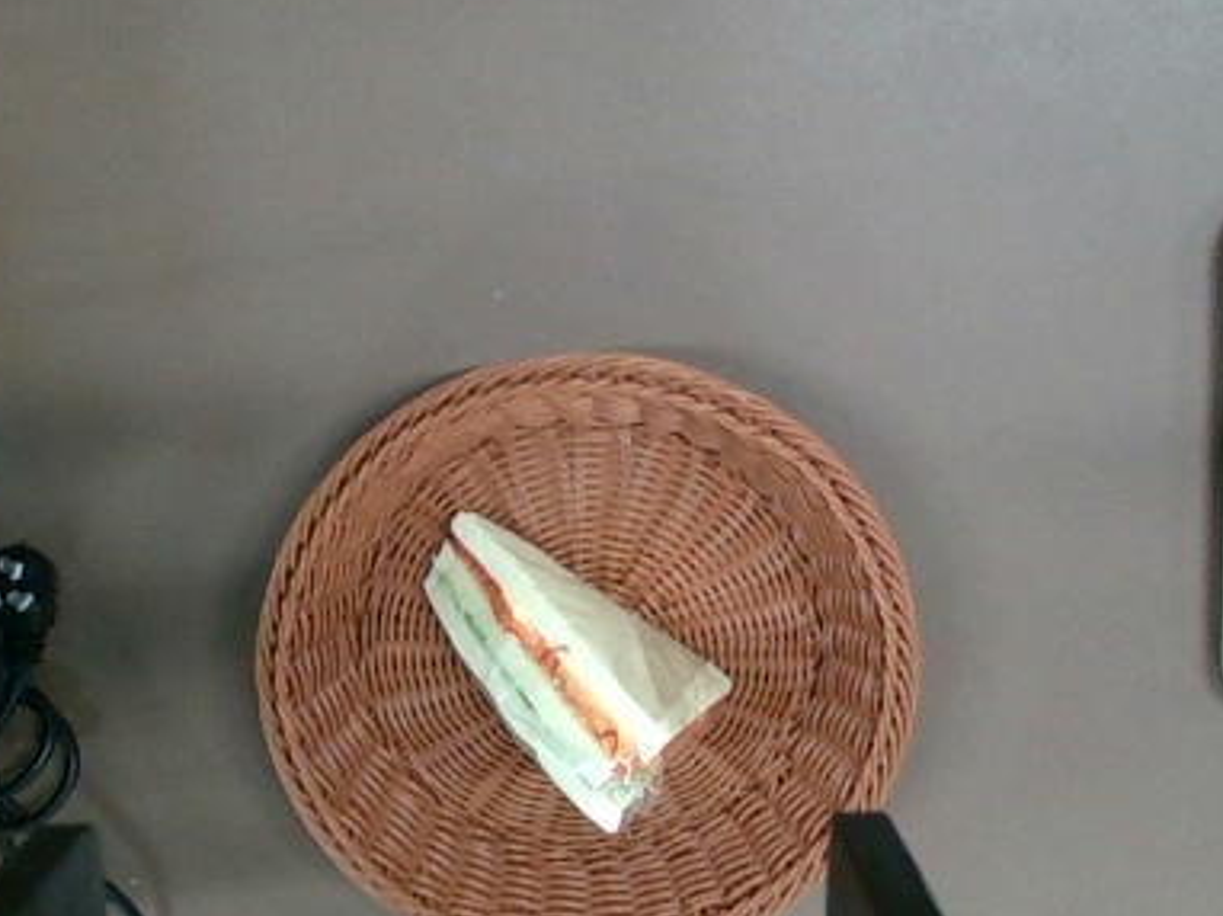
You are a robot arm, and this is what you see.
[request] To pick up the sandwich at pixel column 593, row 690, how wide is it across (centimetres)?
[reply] approx. 6.6 centimetres
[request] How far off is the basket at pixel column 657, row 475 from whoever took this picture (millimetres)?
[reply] approx. 569 millimetres
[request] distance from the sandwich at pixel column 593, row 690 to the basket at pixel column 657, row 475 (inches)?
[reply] approx. 4.5 inches
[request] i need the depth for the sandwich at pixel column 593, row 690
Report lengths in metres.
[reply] approx. 0.494 metres
